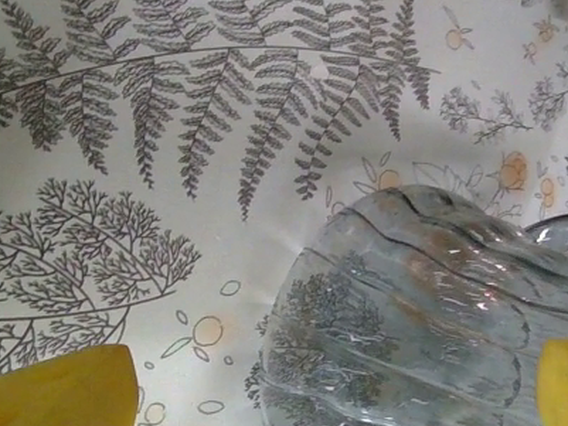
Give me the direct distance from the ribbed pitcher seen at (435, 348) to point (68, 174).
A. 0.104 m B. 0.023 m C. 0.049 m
A
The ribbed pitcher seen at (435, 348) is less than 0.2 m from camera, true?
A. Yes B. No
A
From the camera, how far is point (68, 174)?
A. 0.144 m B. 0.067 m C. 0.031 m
A
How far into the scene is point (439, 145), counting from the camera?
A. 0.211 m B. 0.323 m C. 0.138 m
A
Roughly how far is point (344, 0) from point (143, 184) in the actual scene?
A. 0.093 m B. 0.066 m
A
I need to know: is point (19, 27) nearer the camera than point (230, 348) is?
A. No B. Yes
B
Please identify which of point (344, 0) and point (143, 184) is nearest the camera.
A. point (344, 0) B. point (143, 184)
B
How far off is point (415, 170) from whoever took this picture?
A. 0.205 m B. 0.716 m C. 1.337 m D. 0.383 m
A
